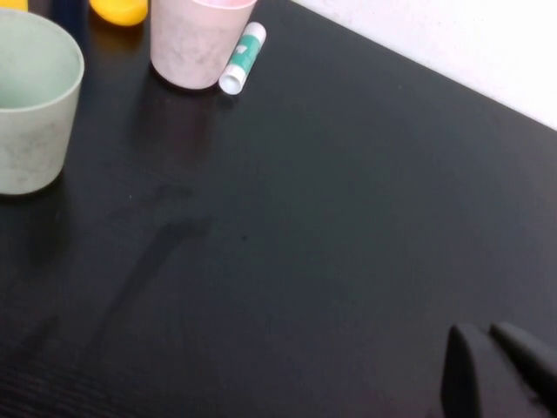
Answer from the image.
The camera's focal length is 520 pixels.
Operator: Is the camera more than 33 inches away from the green-and-white tube at [241, 57]? (yes/no)
Robot: No.
Operator: Depth estimate for the spot at pixel [47, 86], please.
Robot: 13.1 inches.
Operator: Which is the closer of the two, the spot at pixel [179, 361] or the spot at pixel [429, 288]?
Robot: The spot at pixel [179, 361].
Operator: For this image, determine the depth of the spot at pixel [264, 245].
Robot: 14.6 inches.
Operator: I need to know if the spot at pixel [503, 85] is closer than 12 inches to the camera. (yes/no)
Robot: No.
Operator: Say how far the green-and-white tube at [241, 57] is from the spot at pixel [179, 361].
Robot: 11.2 inches.
Operator: The spot at pixel [429, 288] from the spot at pixel [47, 86], distance?
Robot: 11.9 inches.
